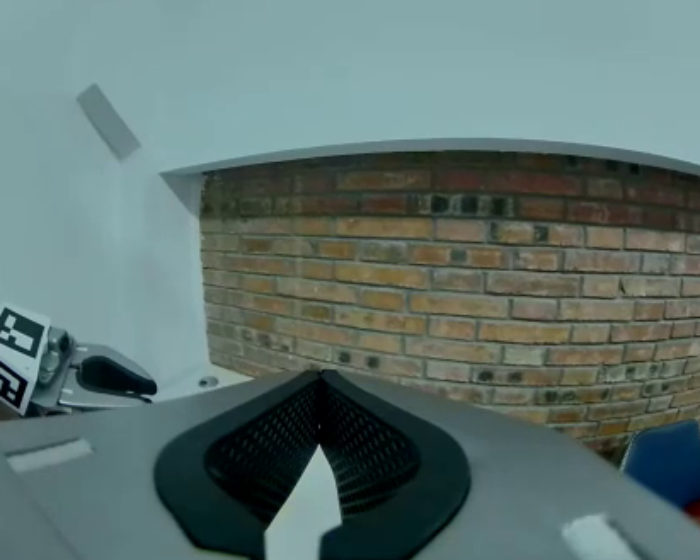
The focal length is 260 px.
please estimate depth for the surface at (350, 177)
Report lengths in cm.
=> around 61.0 centimetres
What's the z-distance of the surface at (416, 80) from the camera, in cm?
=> around 38.3 centimetres
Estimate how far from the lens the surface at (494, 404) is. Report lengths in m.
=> around 0.622 metres
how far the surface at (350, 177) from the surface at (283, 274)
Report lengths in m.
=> around 0.326 metres
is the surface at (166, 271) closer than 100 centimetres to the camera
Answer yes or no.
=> yes
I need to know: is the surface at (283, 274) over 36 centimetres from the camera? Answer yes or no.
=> yes
